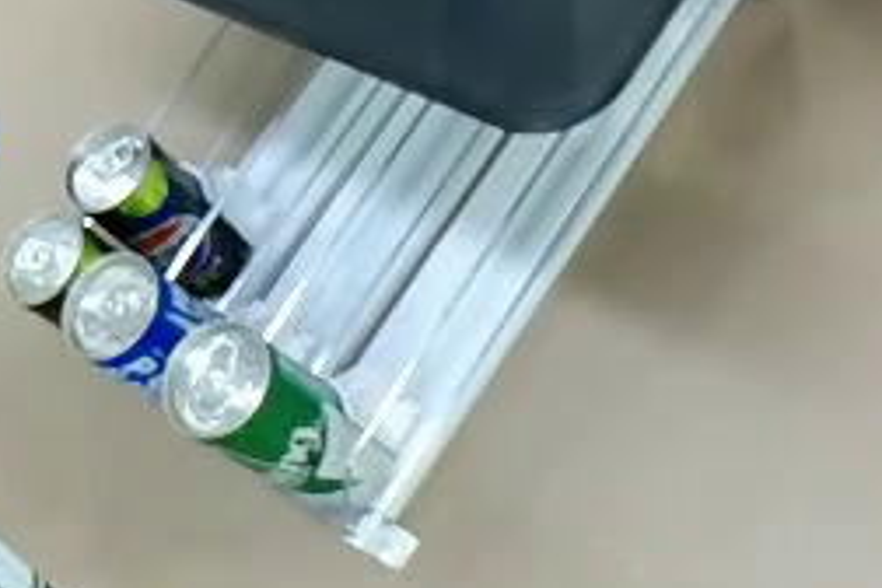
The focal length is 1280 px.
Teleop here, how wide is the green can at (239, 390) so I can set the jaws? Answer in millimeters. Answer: 45 millimeters
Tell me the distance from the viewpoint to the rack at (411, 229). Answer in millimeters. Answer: 678 millimeters
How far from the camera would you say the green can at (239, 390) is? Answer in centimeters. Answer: 51.3 centimeters
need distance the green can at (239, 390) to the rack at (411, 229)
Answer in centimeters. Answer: 19.3 centimeters
